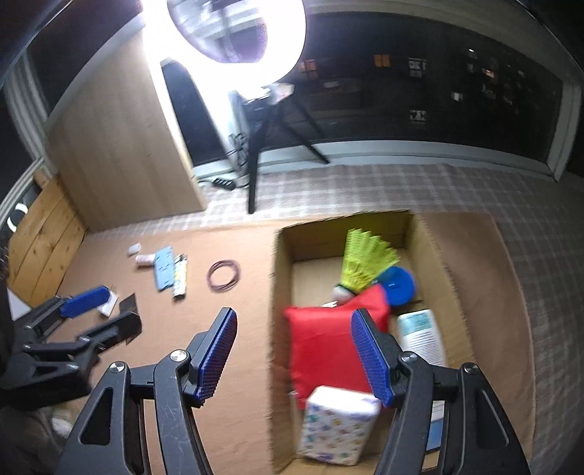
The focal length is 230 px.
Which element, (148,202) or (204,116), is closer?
(204,116)

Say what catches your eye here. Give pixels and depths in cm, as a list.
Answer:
- red pouch (325, 347): 18.2 cm
- yellow shuttlecock (367, 261): 22.3 cm
- patterned tissue pack (338, 426): 13.5 cm
- white tube (422, 334): 18.0 cm
- cardboard box (283, 263): 26.0 cm

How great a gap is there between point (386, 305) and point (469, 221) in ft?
0.757

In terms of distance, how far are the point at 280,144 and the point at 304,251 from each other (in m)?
0.303

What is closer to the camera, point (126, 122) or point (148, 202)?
point (126, 122)

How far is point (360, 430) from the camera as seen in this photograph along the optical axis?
0.130 meters

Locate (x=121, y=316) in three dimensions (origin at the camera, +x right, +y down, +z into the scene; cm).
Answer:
(-12.2, 4.5, 12.2)

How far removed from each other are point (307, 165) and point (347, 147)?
0.310 ft

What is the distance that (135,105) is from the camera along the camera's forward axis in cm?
27.4

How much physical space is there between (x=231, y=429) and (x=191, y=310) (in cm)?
17.5

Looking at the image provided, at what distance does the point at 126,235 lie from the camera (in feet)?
1.557

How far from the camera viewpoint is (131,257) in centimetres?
40.9

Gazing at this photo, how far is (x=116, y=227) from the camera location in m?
0.519

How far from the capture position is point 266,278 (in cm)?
30.0

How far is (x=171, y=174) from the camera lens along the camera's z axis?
1.243 feet

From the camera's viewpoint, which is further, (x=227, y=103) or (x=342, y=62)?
(x=227, y=103)

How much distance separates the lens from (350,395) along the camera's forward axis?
148 mm

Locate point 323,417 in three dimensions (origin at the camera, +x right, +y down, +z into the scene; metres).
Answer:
(0.024, 0.126, 0.140)
